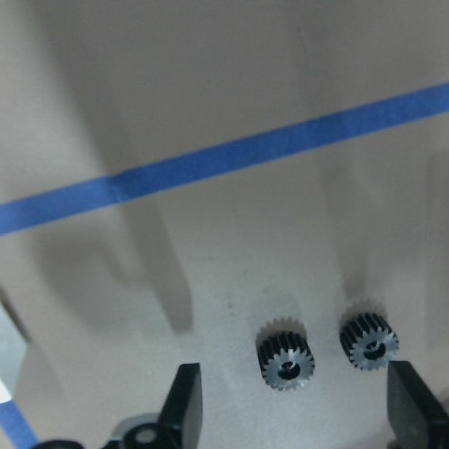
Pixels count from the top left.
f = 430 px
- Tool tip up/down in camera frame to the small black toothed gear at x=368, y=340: up
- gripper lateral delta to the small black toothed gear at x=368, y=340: right 0.030 metres
